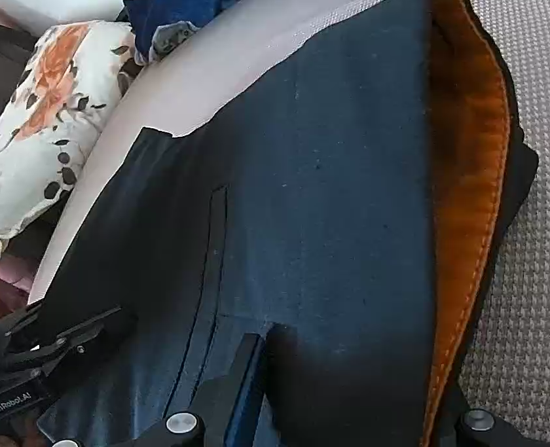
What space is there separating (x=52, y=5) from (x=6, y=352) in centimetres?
98.7

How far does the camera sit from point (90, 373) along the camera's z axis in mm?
227

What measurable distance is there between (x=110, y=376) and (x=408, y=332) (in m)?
0.215

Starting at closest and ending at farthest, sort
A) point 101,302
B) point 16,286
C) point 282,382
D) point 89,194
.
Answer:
point 282,382
point 101,302
point 89,194
point 16,286

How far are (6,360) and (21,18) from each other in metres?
1.137

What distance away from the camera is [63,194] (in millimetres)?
647

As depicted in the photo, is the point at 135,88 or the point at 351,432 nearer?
the point at 351,432

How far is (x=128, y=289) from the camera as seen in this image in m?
0.247

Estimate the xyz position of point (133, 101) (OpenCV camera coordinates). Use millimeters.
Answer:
(-240, -204, 619)

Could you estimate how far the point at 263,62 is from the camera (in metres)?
0.308

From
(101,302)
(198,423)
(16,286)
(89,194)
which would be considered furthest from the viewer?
(16,286)

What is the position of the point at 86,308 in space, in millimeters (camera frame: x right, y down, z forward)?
(-134, 58, 256)

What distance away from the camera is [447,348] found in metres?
0.079

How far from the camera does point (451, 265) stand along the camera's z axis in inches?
3.34

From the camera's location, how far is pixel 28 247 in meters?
0.668

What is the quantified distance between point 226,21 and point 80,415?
0.459 meters

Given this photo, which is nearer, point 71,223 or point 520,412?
point 520,412

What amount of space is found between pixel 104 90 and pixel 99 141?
0.107m

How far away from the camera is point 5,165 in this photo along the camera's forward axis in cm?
59.5

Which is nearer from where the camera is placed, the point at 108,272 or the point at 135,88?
the point at 108,272

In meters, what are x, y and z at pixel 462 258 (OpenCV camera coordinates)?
(0.043, 0.008, 0.084)

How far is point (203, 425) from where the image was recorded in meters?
0.080

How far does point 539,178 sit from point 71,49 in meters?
0.922
